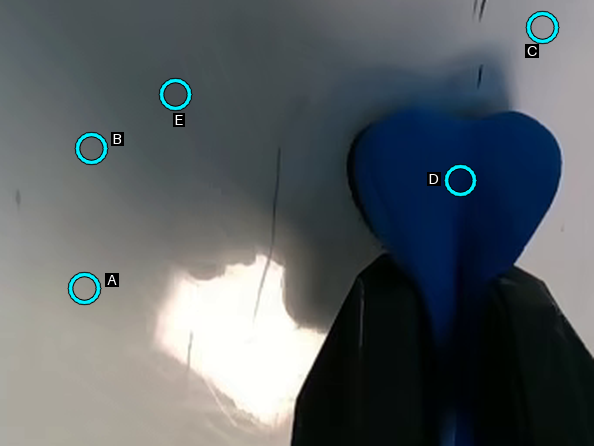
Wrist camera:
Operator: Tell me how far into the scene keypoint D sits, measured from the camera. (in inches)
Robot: 4.2
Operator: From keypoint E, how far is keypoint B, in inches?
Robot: 0.6
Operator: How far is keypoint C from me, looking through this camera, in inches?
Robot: 4.6
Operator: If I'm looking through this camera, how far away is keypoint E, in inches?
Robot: 4.2
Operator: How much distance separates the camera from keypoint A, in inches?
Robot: 4.6
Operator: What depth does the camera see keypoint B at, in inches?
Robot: 4.3
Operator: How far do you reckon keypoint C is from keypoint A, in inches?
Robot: 3.5
